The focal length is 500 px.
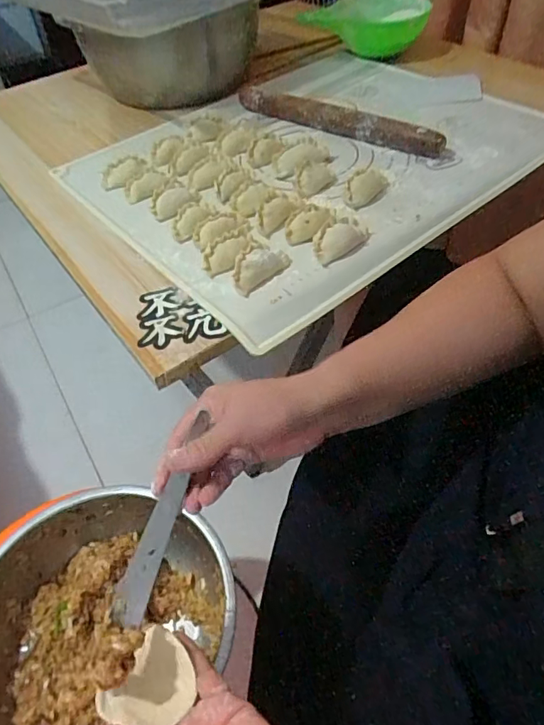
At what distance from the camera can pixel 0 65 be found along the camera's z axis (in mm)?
1716

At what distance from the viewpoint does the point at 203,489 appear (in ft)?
1.157

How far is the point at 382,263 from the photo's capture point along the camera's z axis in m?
0.453

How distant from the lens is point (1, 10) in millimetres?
1345

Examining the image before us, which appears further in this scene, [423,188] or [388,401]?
[423,188]

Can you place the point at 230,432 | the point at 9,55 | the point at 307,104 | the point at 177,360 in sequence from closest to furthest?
the point at 230,432
the point at 177,360
the point at 307,104
the point at 9,55

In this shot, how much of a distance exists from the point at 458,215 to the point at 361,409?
9.80 inches

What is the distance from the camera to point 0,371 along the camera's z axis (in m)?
1.121

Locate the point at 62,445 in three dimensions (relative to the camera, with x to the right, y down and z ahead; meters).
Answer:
(-0.438, 0.173, 1.044)

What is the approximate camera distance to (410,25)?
0.722m

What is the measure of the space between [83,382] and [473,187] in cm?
83.1

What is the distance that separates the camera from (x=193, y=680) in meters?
0.327

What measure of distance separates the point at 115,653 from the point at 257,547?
0.522 meters

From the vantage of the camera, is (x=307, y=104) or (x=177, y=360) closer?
(x=177, y=360)

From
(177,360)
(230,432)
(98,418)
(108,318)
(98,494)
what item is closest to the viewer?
(230,432)

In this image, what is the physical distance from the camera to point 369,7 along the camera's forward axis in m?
0.788

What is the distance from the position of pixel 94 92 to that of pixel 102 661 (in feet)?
2.478

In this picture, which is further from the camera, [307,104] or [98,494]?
[307,104]

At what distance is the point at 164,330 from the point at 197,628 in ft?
0.926

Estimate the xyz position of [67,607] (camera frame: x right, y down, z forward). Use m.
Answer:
(-0.179, 0.215, 0.437)

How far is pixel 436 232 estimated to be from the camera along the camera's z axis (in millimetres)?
481

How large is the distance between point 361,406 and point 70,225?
0.350m

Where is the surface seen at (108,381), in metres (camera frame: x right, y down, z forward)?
(-0.344, 0.039, 1.049)
